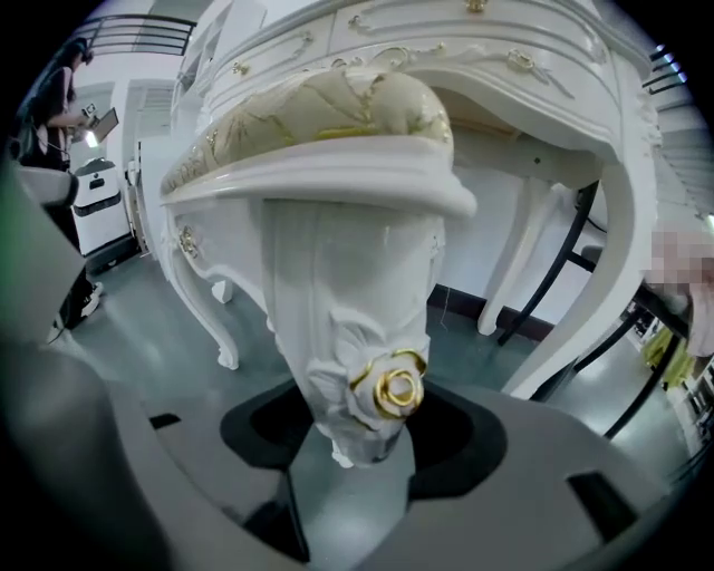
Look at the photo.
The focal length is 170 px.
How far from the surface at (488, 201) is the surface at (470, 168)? 11.7 centimeters
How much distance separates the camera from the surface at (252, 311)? 50.7 centimeters
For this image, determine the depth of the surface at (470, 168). 40.2 centimeters
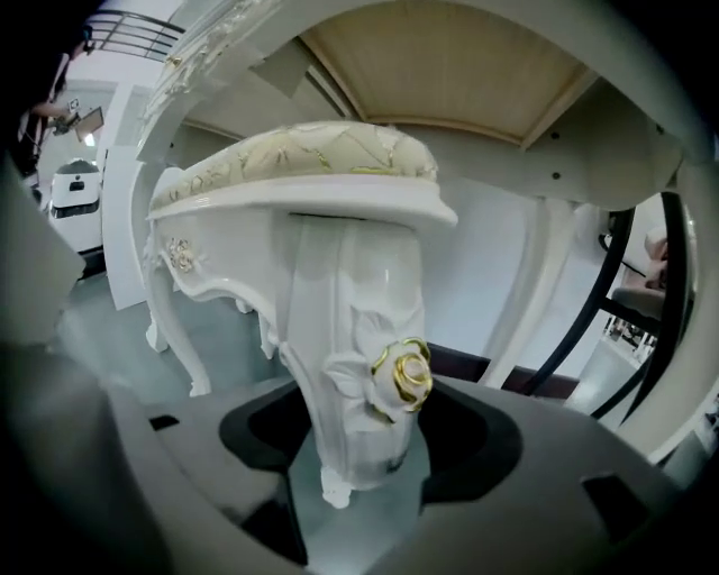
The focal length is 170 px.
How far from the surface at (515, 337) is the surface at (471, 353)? 16.9 centimeters
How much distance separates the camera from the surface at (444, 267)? 42.3 centimeters
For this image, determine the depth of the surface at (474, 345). 44.2 centimeters
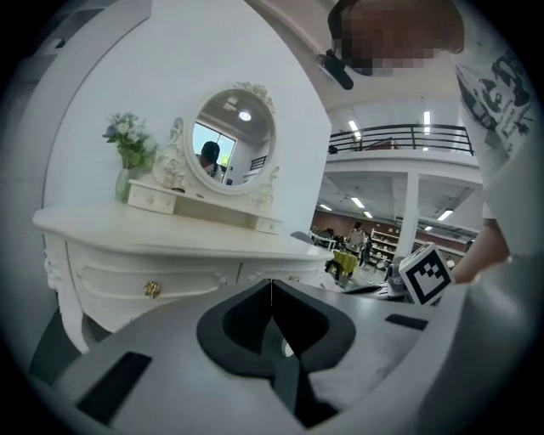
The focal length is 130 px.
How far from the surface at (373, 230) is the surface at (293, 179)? 558.7 centimeters
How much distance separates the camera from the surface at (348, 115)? 306.7 centimeters
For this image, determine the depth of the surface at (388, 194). 288.2 centimeters
